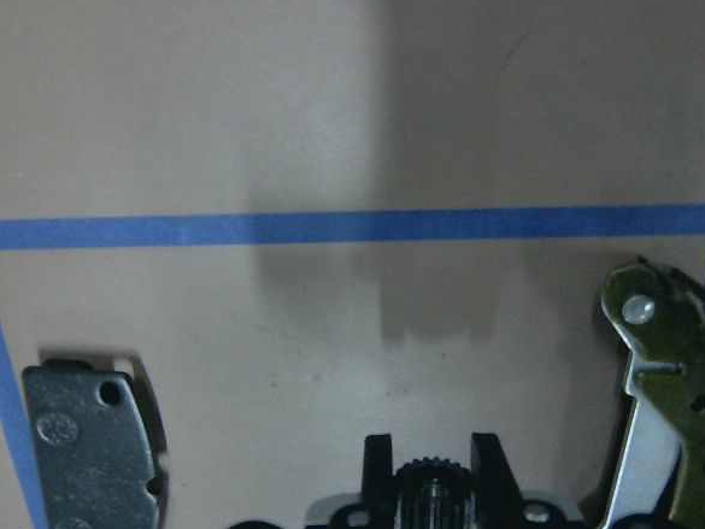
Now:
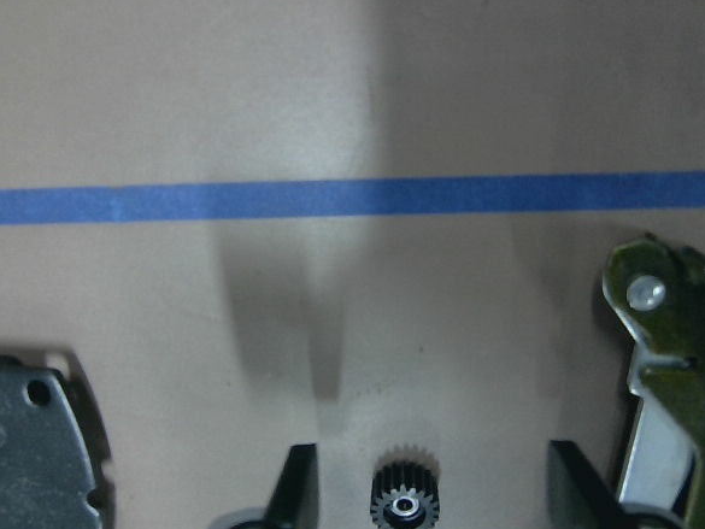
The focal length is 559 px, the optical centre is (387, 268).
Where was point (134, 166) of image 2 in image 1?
[200, 198]
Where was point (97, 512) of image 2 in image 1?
[154, 498]
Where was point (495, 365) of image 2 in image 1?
[508, 370]
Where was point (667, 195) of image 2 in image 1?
[656, 225]
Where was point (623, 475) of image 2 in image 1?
[619, 464]
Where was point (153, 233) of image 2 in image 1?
[214, 255]
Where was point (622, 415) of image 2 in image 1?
[618, 412]
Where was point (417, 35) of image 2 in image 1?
[446, 91]
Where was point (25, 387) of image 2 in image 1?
[98, 388]
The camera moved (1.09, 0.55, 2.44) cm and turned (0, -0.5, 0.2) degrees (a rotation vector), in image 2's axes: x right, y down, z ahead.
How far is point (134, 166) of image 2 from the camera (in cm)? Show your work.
Match in image 1: (200, 198)
Lens distortion: small
Without the rotation = (200, 198) rotated by (0, 0.5, -0.2) degrees = (205, 199)
Parallax in x = 205 - 134 = 71 px
Pixels from centre = 205 - 387 = -182 px
Depth = (focal length * move right - pixels from centre * move ahead) / parallax = (559 * 1.09 - (-182) * 2.44) / 71 = (609.31 - (-444.08)) / 71 = 1053.39 / 71 = 14.8 cm
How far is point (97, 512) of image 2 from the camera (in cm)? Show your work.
Match in image 1: (154, 498)
Lens distortion: small
Without the rotation = (154, 498) rotated by (0, 0.5, -0.2) degrees = (161, 498)
Parallax in x = 161 - 97 = 64 px
Pixels from centre = 161 - 387 = -226 px
Depth = (focal length * move right - pixels from centre * move ahead) / parallax = (559 * 1.09 - (-226) * 2.44) / 64 = (609.31 - (-551.44)) / 64 = 1160.75 / 64 = 18.1 cm
